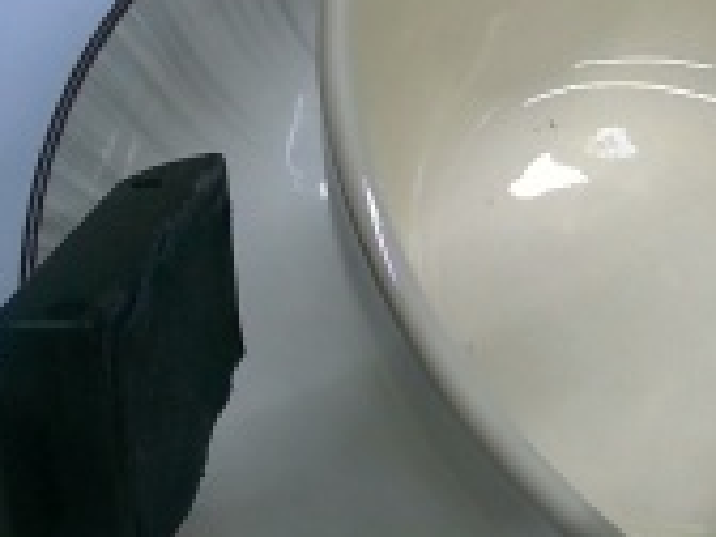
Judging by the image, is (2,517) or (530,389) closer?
(2,517)

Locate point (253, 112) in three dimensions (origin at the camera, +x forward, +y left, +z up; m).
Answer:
(0.151, 0.016, 0.025)

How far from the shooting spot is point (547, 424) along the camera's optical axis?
0.148 meters

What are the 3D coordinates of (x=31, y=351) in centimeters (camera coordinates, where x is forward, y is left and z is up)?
(7.4, 2.5, -0.6)

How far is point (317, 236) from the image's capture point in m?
0.152

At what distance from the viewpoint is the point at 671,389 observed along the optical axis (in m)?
0.153

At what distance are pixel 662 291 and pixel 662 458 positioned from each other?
0.030m

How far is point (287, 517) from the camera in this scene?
0.427ft

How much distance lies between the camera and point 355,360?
0.145 m

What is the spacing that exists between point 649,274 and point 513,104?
0.039 meters

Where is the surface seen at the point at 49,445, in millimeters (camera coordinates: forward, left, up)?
(77, 25, -14)

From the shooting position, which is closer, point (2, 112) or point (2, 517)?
point (2, 517)

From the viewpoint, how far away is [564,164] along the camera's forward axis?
166mm

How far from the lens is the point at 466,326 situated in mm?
152

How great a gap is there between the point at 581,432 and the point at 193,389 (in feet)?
0.253

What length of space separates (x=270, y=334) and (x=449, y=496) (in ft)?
0.120

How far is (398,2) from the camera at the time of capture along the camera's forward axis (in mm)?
123

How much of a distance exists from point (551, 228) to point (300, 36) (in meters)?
0.055

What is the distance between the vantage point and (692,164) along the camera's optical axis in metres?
0.170

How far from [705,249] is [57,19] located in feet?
0.406
